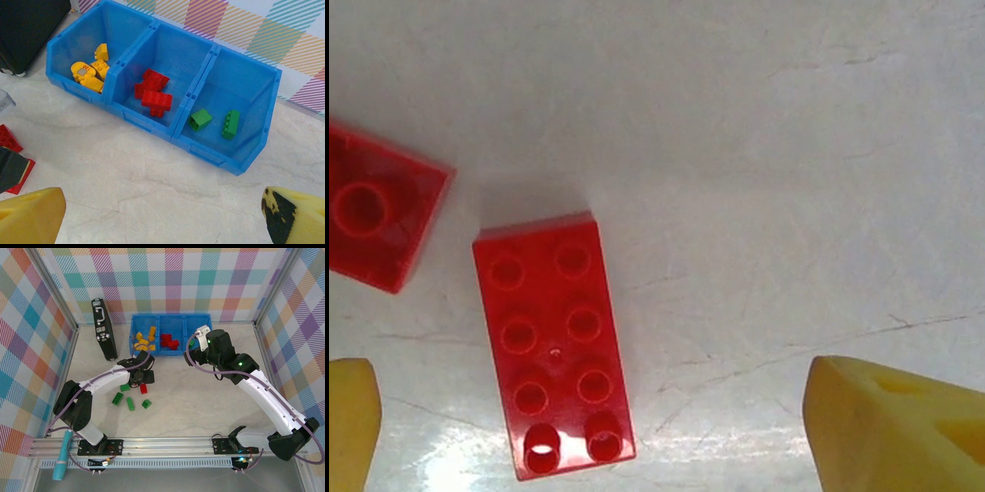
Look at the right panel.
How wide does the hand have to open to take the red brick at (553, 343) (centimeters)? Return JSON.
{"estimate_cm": 3.1}
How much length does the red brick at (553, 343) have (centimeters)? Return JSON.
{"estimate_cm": 6.4}
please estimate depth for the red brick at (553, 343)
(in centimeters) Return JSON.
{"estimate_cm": 14.6}
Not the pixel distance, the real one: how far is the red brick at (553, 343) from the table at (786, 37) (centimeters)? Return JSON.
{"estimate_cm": 10.5}
